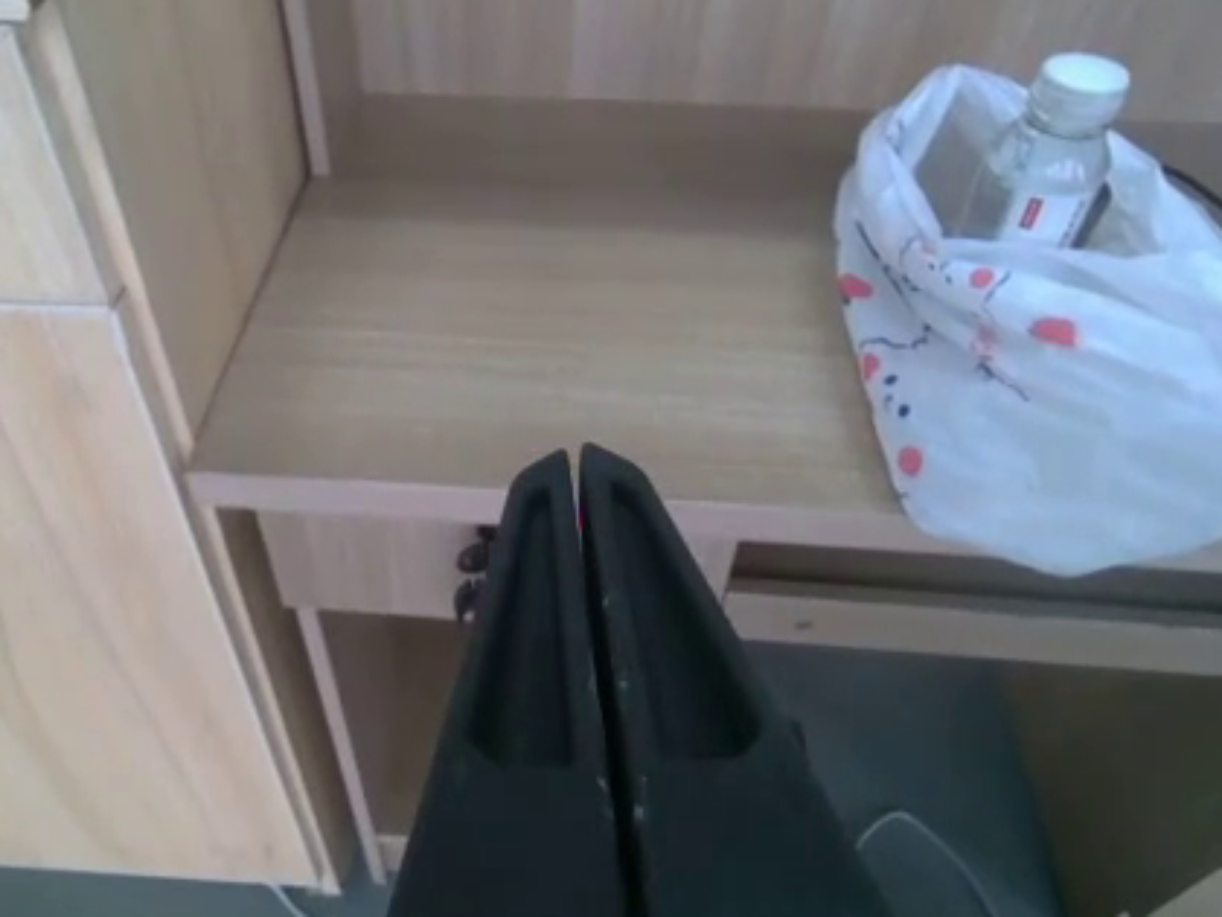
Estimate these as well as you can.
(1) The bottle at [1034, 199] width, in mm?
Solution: 52
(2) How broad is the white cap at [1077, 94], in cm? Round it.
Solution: 4
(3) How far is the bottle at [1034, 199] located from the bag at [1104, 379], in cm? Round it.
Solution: 10
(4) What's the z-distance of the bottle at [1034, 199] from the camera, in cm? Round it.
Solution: 45
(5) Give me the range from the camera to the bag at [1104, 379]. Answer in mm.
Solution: 425
